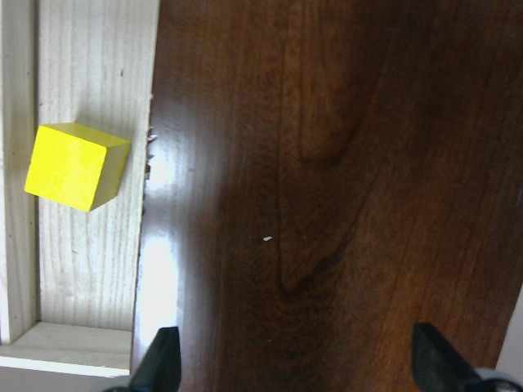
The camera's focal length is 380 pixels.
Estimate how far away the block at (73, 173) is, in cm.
28.6
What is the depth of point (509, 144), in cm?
23.3
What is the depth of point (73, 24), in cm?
28.4
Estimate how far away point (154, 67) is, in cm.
21.8
